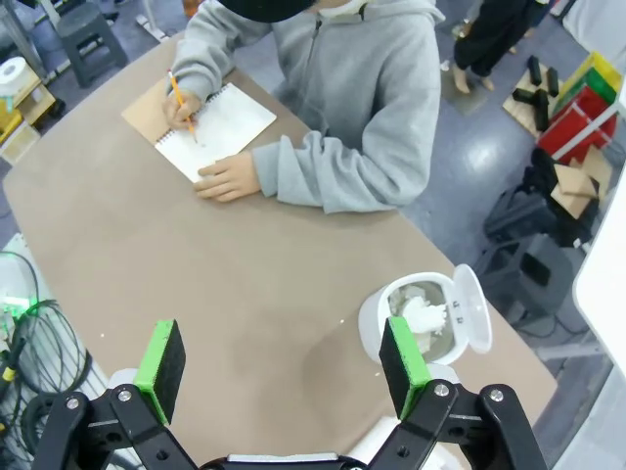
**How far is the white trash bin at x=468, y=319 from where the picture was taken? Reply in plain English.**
Estimated at 0.429 meters.

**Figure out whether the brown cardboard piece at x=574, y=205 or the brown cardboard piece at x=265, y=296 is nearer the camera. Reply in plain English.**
Closer: the brown cardboard piece at x=265, y=296

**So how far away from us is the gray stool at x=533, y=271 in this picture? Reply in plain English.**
Looks like 1.177 meters.

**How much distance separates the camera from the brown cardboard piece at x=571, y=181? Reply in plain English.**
Close to 1.194 meters.

